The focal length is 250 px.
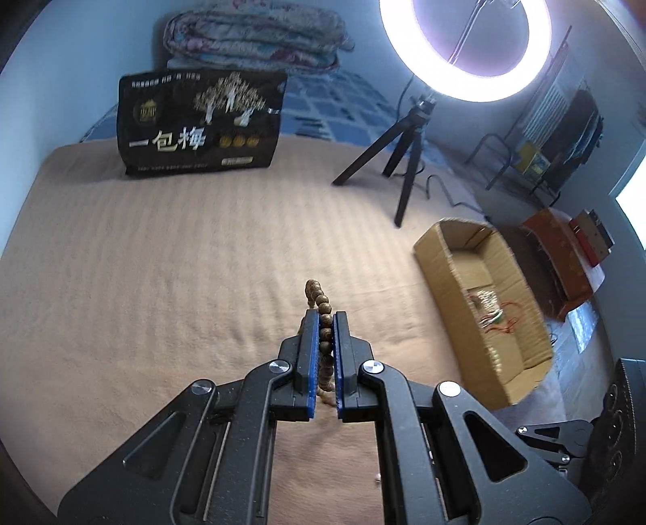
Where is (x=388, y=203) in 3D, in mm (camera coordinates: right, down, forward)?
(109, -87, 406)

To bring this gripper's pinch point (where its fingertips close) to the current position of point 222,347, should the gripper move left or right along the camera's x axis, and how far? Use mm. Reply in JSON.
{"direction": "left", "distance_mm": 91}

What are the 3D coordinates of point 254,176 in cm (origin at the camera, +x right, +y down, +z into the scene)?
(-10.3, -11.5, 34.5)

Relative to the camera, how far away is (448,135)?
1704mm

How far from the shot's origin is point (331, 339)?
0.380 ft

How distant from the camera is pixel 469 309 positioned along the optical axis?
0.768 ft

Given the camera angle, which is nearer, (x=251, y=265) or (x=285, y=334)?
(x=285, y=334)

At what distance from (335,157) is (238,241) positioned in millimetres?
263

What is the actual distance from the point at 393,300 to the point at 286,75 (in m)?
0.324

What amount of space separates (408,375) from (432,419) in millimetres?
196

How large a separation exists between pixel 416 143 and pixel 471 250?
21.7cm

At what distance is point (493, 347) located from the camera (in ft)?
0.916

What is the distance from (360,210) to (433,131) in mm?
1785

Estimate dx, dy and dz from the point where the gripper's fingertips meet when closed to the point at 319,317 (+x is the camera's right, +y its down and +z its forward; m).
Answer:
(-0.002, -0.004, -0.011)

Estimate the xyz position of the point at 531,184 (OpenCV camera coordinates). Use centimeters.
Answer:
(247.4, -83.4, 210.8)

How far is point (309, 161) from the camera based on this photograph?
0.406 m

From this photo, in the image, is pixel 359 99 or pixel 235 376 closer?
pixel 235 376

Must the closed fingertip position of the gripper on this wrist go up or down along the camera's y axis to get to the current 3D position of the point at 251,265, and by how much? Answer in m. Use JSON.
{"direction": "up", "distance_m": 0.024}

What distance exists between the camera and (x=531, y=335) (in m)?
0.277

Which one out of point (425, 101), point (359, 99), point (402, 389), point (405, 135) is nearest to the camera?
point (402, 389)

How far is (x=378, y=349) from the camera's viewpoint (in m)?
0.244

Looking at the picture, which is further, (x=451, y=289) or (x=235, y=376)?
(x=451, y=289)

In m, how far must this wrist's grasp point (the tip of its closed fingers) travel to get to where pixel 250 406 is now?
0.075

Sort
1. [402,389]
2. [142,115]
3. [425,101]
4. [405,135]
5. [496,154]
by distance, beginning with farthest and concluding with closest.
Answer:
[496,154]
[405,135]
[425,101]
[142,115]
[402,389]

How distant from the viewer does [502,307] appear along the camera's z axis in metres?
0.335

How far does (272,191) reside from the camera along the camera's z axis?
0.336 m

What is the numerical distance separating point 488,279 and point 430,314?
0.169 metres
